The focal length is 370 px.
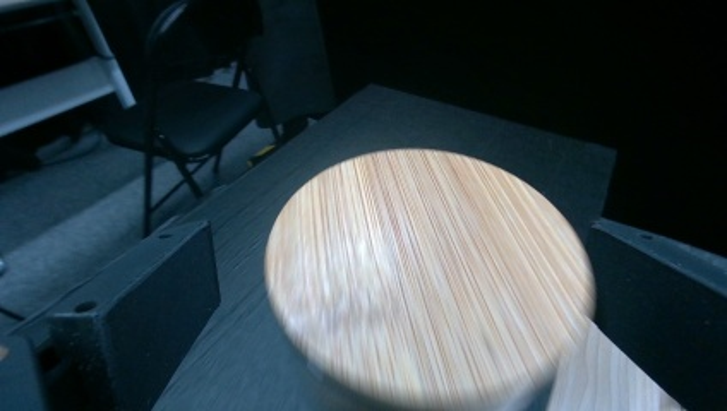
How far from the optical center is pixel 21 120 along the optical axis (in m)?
1.315

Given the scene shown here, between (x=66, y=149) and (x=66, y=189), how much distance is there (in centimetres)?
32.4

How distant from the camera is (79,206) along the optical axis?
1.366 meters

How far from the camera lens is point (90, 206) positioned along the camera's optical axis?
1366mm

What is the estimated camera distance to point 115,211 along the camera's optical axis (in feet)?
4.415

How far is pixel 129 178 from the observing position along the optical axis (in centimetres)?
148.9

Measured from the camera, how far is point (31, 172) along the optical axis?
152.8 cm

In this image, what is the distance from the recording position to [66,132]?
5.485ft

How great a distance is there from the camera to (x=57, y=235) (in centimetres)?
125.7

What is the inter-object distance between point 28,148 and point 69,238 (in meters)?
0.613

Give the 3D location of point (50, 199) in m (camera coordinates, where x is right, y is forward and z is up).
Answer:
(-1.183, 1.399, 0.020)

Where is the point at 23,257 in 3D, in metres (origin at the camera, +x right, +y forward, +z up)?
(-1.089, 1.185, -0.171)

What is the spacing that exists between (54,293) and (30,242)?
0.290 m
